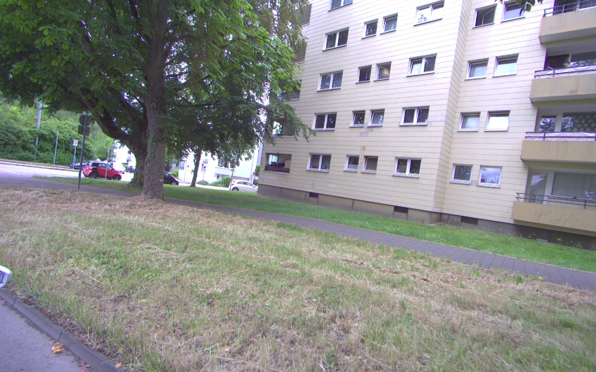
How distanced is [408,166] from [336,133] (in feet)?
17.1

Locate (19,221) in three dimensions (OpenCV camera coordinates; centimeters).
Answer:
(-504, 47, 553)

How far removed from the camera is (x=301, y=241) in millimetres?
6574

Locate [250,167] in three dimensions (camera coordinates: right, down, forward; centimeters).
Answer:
(-805, -417, 4988)

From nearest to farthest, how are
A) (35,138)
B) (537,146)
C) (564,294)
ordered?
1. (564,294)
2. (537,146)
3. (35,138)

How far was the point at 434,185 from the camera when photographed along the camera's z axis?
1533 centimetres

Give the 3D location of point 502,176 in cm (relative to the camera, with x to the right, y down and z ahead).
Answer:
(979, -84, 1477)

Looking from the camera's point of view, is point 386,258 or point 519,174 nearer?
point 386,258

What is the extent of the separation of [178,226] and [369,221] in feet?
32.0

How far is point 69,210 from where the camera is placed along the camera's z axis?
22.0 ft

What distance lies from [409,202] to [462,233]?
3.45m

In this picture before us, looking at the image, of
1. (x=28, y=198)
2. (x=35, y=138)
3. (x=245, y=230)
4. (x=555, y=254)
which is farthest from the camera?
(x=35, y=138)

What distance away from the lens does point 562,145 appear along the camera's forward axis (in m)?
12.7

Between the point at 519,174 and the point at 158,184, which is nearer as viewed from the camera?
the point at 158,184

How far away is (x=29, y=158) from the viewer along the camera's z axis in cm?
3673

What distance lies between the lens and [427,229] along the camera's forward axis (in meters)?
13.3

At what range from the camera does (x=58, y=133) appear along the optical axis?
3921 cm

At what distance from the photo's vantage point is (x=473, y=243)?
32.3 feet

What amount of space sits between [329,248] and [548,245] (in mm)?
10549

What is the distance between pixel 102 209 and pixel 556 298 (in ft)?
30.5

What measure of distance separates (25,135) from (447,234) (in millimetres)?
45607

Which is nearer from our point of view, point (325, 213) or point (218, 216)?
point (218, 216)

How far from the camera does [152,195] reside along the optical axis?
9.50 m
